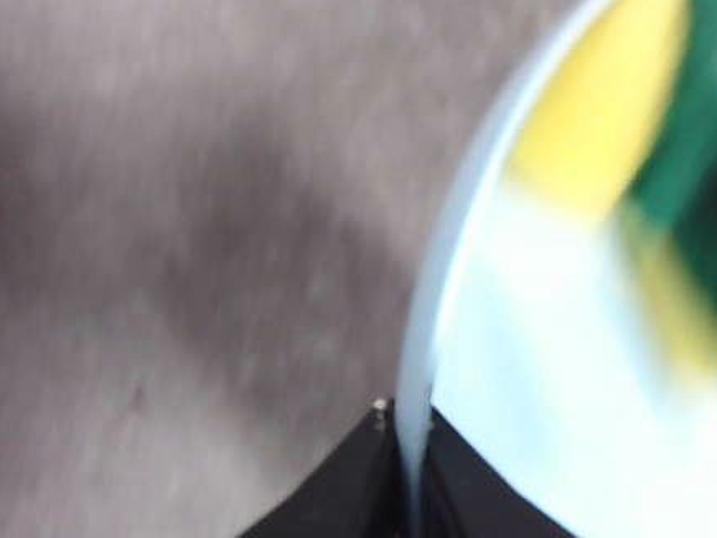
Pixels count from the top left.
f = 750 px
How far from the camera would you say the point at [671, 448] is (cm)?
17.6 centimeters
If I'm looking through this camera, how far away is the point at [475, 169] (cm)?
12.3 centimeters
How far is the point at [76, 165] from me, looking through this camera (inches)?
9.7 inches
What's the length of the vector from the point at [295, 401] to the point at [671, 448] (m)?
0.125 meters
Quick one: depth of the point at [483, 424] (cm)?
14.4 centimeters
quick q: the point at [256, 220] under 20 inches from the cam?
yep
